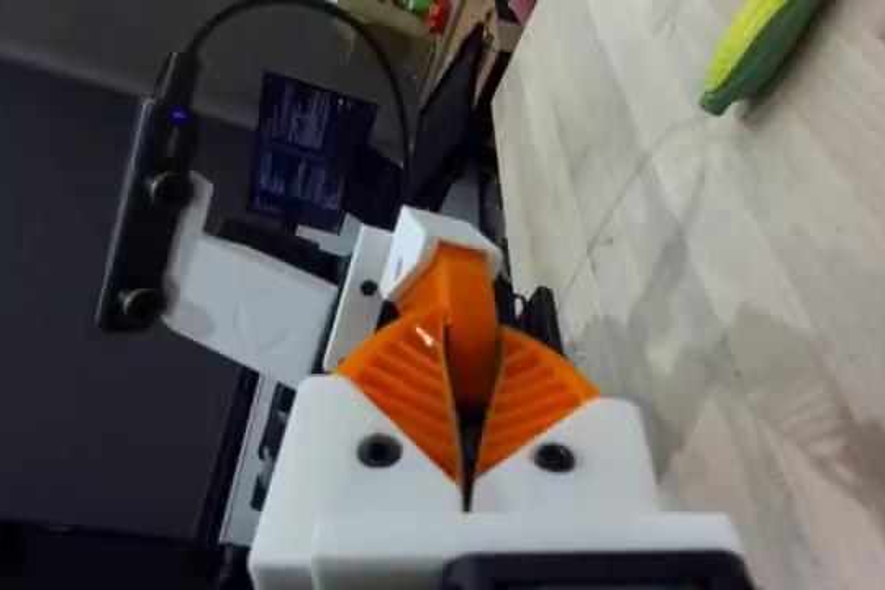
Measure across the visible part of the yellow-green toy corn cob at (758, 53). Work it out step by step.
Physical span ≈ 3.4 cm
Endpoints: (726, 33), (781, 67)
Apparent span = √((781 − 726)² + (67 − 33)²) = 65 px
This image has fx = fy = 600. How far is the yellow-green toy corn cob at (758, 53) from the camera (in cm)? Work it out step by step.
Depth = focal length × physical span / apparent span = 600 × 3.4 / 65 = 31.4 cm
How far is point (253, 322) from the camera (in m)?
0.309
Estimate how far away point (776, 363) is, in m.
0.279
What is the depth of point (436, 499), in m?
0.120
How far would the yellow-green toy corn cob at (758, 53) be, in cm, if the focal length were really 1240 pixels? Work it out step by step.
Depth = focal length × physical span / apparent span = 1240 × 3.4 / 65 = 64.9 cm
